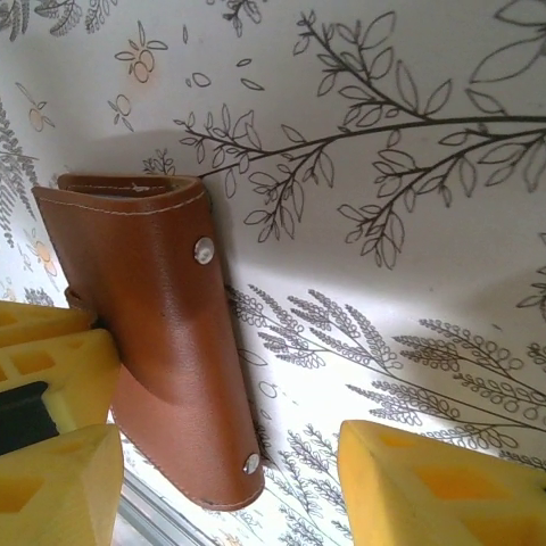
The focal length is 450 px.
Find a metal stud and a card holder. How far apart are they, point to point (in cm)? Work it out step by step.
Metal stud: pixel (205, 245), depth: about 10.8 cm
Card holder: pixel (132, 238), depth: about 10.6 cm
Difference in the image plane: about 1.7 cm
Depth difference = 10.8 - 10.6 = 0.2 cm
Distance = sqrt(difference in the image plane^2 + depth difference^2) = sqrt(1.7^2 + 0.2^2) = 1.7 cm
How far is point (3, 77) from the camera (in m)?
0.155
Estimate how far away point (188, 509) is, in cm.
22.6
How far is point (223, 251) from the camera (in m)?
0.118
